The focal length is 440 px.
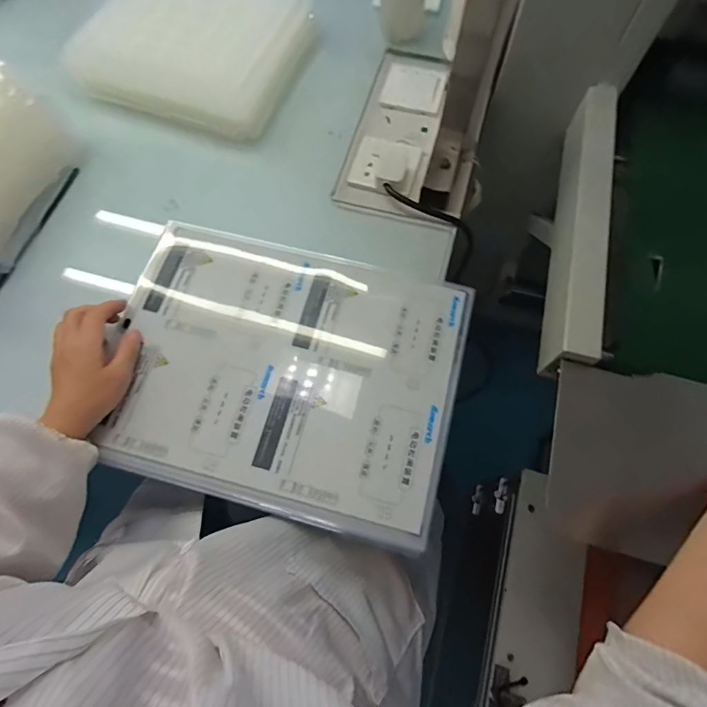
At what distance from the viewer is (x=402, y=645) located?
1.466 ft

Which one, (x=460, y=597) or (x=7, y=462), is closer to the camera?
(x=7, y=462)

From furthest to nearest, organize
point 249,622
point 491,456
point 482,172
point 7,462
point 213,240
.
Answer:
point 491,456 → point 482,172 → point 213,240 → point 7,462 → point 249,622

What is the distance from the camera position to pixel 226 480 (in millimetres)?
441

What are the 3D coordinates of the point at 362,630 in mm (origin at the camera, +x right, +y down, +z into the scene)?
(8, 251, 397)

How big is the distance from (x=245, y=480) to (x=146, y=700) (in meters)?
0.225

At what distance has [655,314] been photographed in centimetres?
58.7

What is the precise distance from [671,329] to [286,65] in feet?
2.080

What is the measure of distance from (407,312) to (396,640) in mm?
341

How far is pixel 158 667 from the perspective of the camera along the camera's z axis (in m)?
0.241

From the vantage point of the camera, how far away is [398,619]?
1.497 ft

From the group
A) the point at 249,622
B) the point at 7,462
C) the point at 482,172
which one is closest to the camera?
the point at 249,622

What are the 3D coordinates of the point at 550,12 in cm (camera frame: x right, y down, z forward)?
(31.4, -54.3, 69.9)

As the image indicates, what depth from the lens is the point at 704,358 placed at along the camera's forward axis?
1.763ft

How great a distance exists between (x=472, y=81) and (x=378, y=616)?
0.609 meters

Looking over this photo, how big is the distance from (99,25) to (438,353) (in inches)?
26.18

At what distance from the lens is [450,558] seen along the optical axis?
3.093 ft

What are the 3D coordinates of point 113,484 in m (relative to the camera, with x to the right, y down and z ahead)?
(-0.349, 0.190, 0.638)

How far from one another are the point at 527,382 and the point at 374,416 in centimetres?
61.7

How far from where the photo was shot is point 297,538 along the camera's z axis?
0.436 meters

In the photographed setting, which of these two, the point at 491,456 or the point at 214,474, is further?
the point at 491,456

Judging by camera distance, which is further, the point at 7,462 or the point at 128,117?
the point at 128,117

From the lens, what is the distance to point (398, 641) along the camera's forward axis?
1.456 feet
